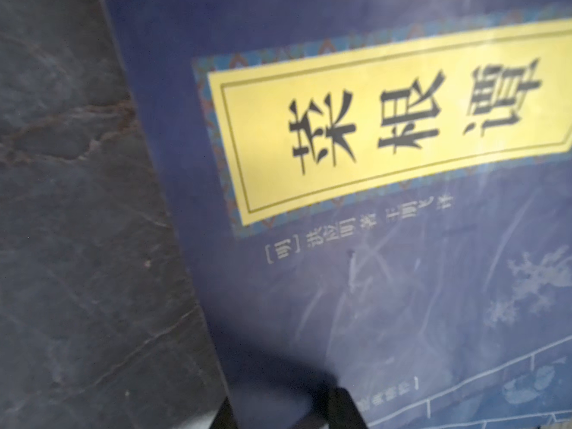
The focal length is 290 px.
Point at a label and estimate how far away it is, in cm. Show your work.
Location: (341, 124)
Edges: (431, 37), (461, 168)
Size in the image = sqrt((461 - 431)^2 + (168 - 37)^2) = 134 px
True size ≈ 2.9 cm
Distance = focal length * true size / size in the image = 290 * 2.9 / 134 = 6.3 cm
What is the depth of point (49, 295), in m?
0.081
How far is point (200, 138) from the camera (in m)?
0.060
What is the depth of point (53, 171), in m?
0.076
